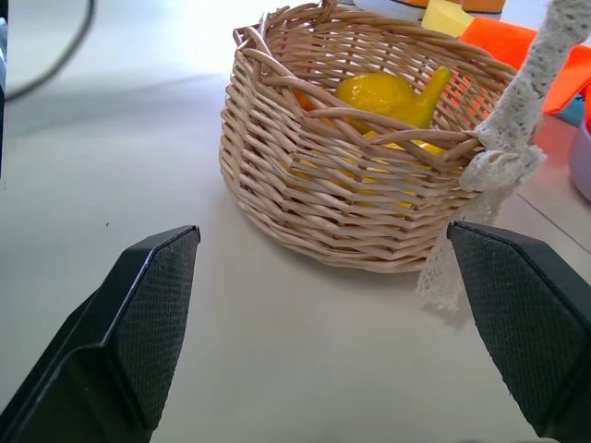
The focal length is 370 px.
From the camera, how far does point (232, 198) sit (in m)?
0.271

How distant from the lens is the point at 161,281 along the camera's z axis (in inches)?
2.93

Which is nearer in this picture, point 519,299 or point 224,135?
point 519,299

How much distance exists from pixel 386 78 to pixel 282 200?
0.447 feet

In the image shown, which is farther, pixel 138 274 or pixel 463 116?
pixel 463 116

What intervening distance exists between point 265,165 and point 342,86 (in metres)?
0.108

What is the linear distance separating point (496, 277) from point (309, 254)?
0.475 feet

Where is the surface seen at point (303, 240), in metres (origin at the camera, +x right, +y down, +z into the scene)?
(0.008, 0.012, 0.218)

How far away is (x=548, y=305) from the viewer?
6.4cm

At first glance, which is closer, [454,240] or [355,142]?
[454,240]

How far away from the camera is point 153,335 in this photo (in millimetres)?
70

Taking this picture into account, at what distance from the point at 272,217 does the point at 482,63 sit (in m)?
0.190

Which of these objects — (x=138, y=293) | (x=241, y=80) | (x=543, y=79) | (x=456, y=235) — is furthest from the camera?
(x=241, y=80)

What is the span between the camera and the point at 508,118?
0.513 ft

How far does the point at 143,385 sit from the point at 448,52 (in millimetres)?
302

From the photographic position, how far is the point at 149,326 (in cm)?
6.8

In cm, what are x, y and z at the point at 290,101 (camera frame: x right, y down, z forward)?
(0.0, -5.7, 17.4)

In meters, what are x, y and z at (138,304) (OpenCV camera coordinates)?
(-0.027, 0.015, 0.064)

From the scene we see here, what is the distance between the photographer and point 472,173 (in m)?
0.153

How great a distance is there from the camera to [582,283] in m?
0.065

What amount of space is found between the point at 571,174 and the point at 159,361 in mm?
383

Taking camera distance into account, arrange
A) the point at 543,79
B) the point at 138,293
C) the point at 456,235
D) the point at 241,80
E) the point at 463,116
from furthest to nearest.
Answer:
the point at 463,116 → the point at 241,80 → the point at 543,79 → the point at 456,235 → the point at 138,293

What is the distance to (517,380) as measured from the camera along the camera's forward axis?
0.072 meters
